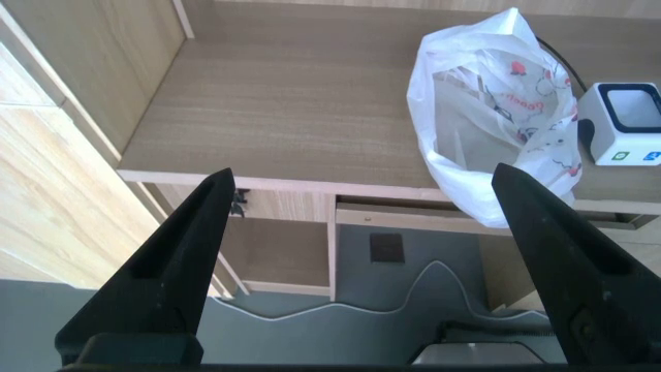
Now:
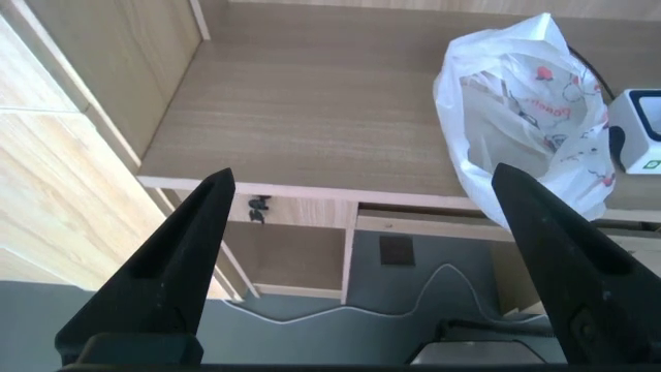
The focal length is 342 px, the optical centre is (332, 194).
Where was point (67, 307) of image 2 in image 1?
[58, 305]
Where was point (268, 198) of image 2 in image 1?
[246, 192]
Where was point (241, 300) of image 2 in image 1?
[231, 297]
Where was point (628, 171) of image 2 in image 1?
[597, 162]
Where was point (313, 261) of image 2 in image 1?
[302, 258]
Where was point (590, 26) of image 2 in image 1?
[568, 23]
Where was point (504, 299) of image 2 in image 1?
[492, 295]
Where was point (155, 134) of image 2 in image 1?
[136, 130]
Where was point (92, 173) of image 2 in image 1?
[73, 167]
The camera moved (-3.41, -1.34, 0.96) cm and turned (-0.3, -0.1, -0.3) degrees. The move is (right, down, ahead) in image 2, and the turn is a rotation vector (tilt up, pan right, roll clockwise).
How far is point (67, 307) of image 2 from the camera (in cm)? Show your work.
Match in image 1: (58, 305)
Lens distortion: small
Without the rotation = (58, 305) rotated by (0.3, 0.1, 0.3) degrees = (59, 301)
Parallax in x = 59 − 67 = -8 px, too small to triangulate
Estimated depth ≈ 106.3 cm
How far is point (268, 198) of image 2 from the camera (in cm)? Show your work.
Match in image 1: (246, 192)
Lens distortion: small
Without the rotation = (246, 192) rotated by (0.3, 0.1, 0.3) degrees = (247, 190)
Parallax in x = 247 − 268 = -21 px
Pixels from centre = 247 − 332 = -85 px
Depth = (focal length × move right − pixels from centre × move ahead) / parallax = (342 × (-3.41) − (-85) × 0.96) / (-21) = (-1166.22 − (-81.6)) / (-21) = -1084.62 / (-21) = 51.6 cm
